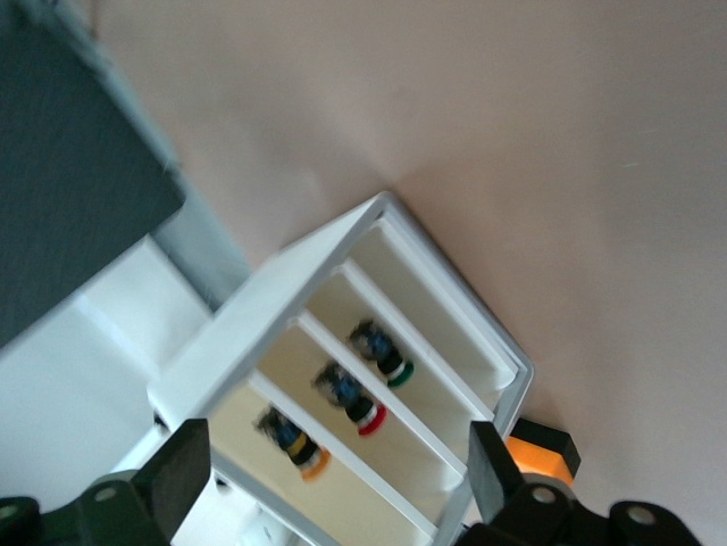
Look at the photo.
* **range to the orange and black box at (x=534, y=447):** 59.5 cm
